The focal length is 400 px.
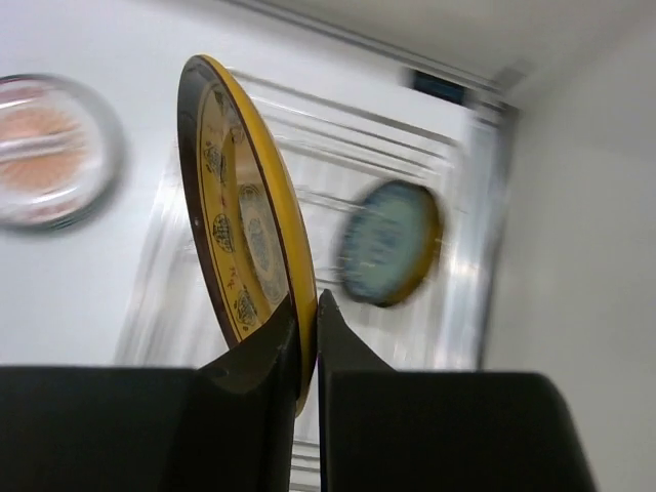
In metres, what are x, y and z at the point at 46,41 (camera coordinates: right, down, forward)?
(-0.353, -0.264, 0.497)

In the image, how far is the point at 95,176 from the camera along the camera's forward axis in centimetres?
46.9

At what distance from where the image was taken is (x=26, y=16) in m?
0.50

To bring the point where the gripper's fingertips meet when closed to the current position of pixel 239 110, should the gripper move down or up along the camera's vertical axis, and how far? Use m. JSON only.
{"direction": "up", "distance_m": 0.060}

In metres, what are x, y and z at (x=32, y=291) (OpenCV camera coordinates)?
(-0.340, 0.045, 0.456)

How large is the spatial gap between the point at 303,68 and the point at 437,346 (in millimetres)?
430

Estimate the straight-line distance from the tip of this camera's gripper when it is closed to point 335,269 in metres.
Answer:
0.38

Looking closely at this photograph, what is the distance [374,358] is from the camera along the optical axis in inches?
3.31

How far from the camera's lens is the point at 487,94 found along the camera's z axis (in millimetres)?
624

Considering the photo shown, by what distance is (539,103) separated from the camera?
61.7cm

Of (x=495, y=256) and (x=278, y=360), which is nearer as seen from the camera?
(x=278, y=360)

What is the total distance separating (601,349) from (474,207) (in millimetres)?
250

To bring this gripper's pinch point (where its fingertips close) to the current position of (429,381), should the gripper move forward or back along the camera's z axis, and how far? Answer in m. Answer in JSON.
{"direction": "back", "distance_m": 0.116}

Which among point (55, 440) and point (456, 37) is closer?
point (55, 440)

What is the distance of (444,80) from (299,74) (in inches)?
8.79

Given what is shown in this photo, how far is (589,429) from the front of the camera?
0.41 meters

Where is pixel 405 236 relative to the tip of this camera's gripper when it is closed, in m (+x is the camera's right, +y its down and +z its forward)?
(0.094, -0.035, 0.309)

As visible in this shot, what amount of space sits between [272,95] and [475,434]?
0.57 meters

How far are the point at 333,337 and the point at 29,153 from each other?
1.714ft

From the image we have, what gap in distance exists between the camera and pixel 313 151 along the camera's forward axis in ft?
1.79

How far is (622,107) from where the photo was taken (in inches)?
18.93

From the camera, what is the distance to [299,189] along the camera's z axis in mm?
535

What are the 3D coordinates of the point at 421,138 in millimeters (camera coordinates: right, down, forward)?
(136, -165, 584)

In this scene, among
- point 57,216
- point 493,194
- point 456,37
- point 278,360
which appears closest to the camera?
point 278,360

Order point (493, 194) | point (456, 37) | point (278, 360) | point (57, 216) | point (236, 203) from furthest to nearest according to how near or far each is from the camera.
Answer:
point (493, 194) > point (456, 37) > point (57, 216) > point (236, 203) > point (278, 360)

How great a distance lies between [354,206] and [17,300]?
41.7cm

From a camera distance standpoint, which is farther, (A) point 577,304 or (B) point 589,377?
(A) point 577,304
